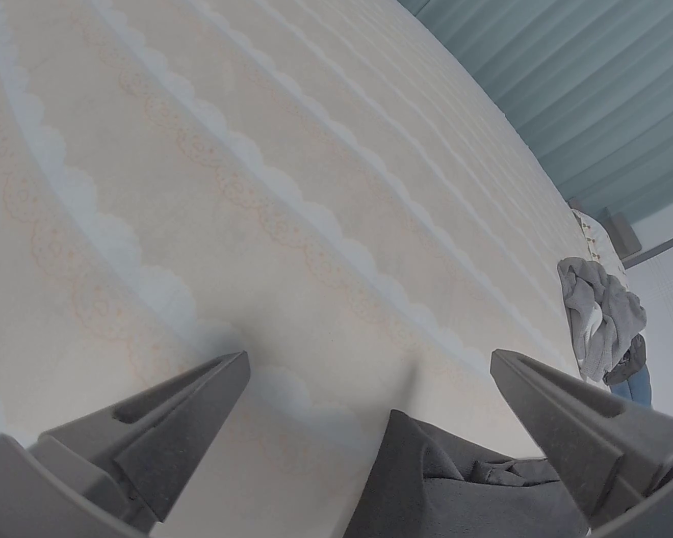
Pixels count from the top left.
i need the depth for the surface at (453, 196)
1. 0.23 metres 2. 0.10 metres 3. 0.16 metres 4. 0.07 metres
Answer: 1
Estimate depth: the surface at (159, 336).
1. 0.03 metres 2. 0.09 metres 3. 0.05 metres 4. 0.15 metres
Answer: 2
Estimate the camera's range to the surface at (511, 186).
1. 0.15 metres 2. 0.24 metres 3. 0.09 metres 4. 0.39 metres
Answer: 4
Does the surface at (457, 204) appear deeper in the image than the surface at (183, 233)?
1. Yes 2. No
Answer: 1
camera to the surface at (151, 81) distance pls
1. 0.11 metres 2. 0.05 metres
Answer: 1
how far the surface at (159, 336) from the surface at (457, 204)
1. 0.06 metres 2. 0.25 metres 3. 0.12 metres
Answer: 2
In this picture, how far from the camera is the surface at (431, 42)?
1. 0.92 metres 2. 0.61 metres
Answer: 2
